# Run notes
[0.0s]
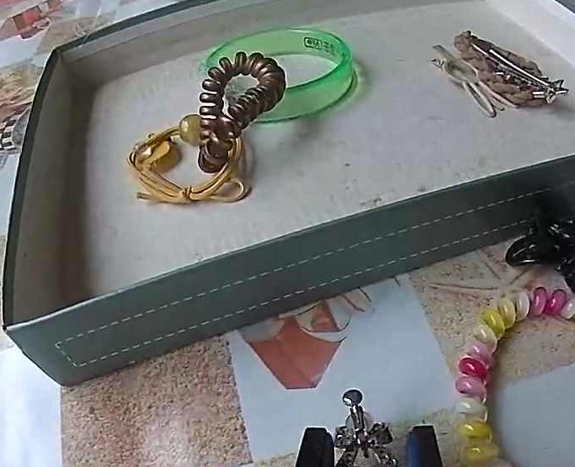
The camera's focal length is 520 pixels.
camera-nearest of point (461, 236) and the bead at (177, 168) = point (461, 236)
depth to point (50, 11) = 43.1 centimetres
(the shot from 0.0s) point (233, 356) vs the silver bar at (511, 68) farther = the silver bar at (511, 68)
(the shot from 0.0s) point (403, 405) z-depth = 14.3 centimetres
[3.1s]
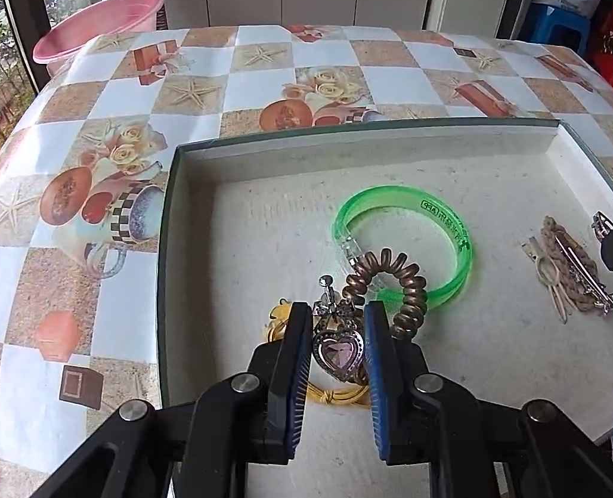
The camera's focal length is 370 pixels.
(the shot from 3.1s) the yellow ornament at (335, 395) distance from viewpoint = 15.2 centimetres
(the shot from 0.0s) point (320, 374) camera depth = 15.3 centimetres
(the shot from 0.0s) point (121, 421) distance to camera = 15.3 centimetres
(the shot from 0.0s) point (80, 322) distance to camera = 14.2 centimetres
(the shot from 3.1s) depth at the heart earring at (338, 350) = 12.5 centimetres
